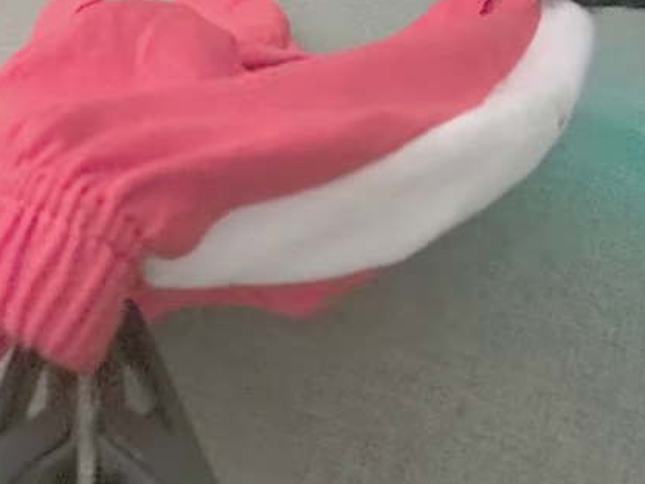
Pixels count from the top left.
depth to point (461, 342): 233 mm
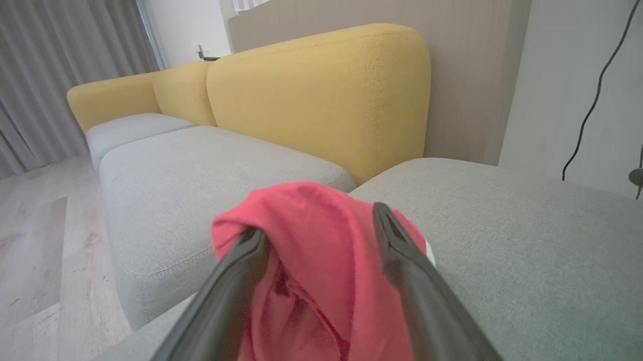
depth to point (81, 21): 2181 mm
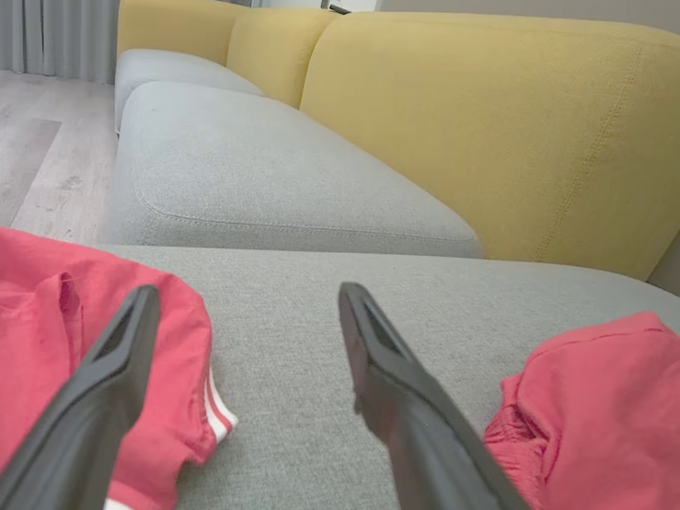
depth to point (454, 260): 525 mm
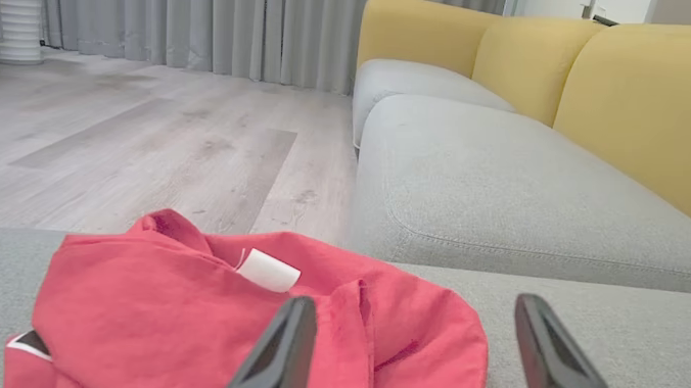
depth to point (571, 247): 599 mm
